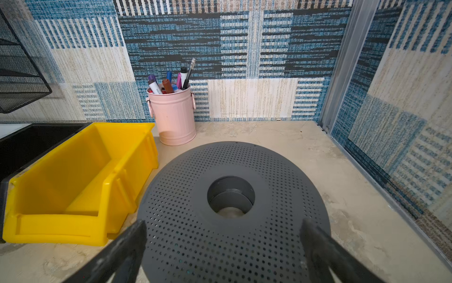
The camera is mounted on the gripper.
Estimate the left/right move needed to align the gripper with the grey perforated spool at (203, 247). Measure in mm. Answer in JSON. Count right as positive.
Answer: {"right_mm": -18}
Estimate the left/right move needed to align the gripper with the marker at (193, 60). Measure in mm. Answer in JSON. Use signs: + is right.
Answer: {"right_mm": -55}
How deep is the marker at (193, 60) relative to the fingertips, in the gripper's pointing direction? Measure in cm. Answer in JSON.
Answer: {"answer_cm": 28.8}
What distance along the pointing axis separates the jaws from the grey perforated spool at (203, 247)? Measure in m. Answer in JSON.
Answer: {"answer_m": 0.030}
